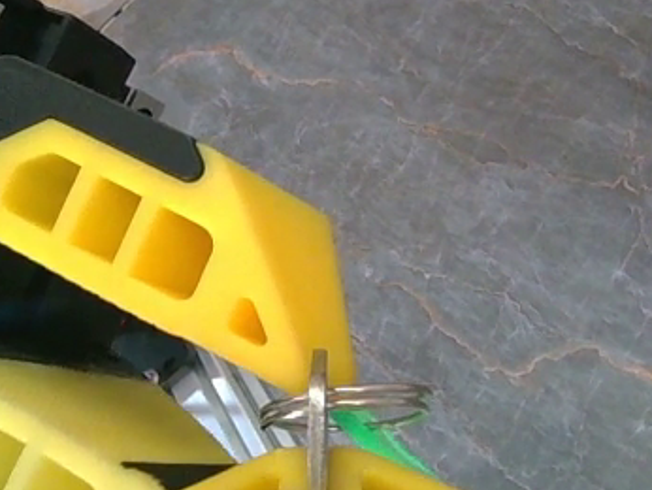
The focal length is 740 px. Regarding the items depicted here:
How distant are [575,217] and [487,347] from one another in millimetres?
89

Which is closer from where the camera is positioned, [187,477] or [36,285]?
[187,477]

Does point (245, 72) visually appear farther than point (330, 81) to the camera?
Yes

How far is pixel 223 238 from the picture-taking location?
0.103 metres

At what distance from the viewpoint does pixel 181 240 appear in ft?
0.357

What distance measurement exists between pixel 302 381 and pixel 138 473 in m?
0.026

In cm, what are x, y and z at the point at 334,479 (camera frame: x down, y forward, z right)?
(2.6, 8.3, 0.1)

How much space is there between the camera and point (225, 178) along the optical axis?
4.08 inches

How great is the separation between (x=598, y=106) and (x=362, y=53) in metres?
0.174

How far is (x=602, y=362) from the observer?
385 millimetres

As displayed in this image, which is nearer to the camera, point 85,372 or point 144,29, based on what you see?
point 85,372

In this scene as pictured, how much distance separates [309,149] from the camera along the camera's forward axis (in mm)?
520

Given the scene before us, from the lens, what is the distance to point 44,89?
111mm

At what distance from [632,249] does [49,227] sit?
0.351 meters

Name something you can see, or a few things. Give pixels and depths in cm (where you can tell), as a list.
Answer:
- thin wire keyring (366, 404)
- plain metal key (317, 423): 8.1 cm
- green-headed key (377, 440)

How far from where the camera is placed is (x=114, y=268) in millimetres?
105

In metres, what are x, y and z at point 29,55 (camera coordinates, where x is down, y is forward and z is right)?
(-0.038, 0.146, -0.060)

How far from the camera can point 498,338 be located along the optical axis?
0.414 meters
